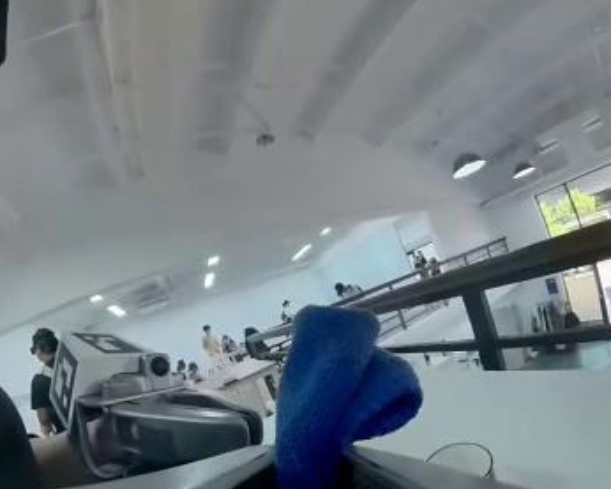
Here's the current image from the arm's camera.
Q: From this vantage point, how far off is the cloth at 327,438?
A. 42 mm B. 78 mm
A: B
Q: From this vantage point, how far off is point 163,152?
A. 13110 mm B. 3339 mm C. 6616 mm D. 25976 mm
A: B
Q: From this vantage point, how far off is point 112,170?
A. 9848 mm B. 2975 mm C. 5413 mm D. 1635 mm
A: B
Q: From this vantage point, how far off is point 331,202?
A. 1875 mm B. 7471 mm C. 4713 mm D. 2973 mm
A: C
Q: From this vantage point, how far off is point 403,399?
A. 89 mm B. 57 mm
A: A
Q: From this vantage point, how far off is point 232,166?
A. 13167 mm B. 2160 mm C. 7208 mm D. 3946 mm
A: D
